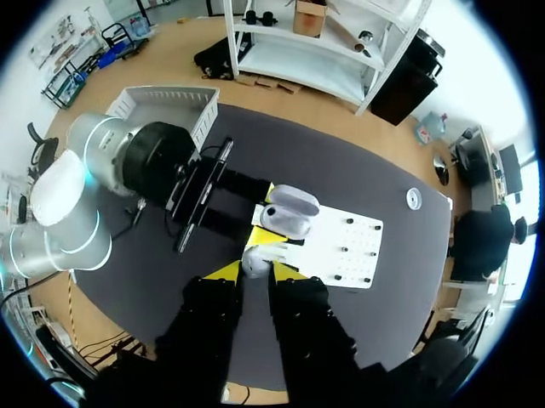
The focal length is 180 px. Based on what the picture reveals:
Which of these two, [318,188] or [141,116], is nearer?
[318,188]

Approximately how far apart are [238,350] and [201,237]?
27.2cm

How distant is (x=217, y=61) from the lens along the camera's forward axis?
3.934 ft

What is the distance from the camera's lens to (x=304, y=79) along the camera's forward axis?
47.04 inches

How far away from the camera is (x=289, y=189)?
159 mm

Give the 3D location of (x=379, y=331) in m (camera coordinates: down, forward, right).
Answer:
(0.353, 0.297, 0.310)

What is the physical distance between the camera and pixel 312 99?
1322 mm

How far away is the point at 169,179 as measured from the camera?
13.4 centimetres

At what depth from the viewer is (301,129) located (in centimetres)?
40.5

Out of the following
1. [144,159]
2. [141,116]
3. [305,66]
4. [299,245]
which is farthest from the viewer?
[305,66]

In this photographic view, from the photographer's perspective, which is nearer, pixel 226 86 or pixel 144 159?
pixel 144 159

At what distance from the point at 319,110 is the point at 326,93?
260mm

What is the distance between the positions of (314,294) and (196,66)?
2082mm

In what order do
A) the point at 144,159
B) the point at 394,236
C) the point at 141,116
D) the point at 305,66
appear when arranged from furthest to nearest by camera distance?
the point at 305,66, the point at 141,116, the point at 394,236, the point at 144,159

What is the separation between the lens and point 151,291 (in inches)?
12.02

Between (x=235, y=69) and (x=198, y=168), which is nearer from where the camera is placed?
(x=198, y=168)

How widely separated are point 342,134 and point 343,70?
0.731 metres

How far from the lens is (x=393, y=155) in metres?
1.235

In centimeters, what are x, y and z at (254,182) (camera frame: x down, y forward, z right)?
(-1.6, 18.3, -0.8)

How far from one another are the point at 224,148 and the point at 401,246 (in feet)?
1.527

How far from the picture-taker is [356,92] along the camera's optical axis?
119.1cm

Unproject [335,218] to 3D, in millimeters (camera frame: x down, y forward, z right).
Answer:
(43, 353, 154)

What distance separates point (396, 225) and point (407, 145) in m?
1.534
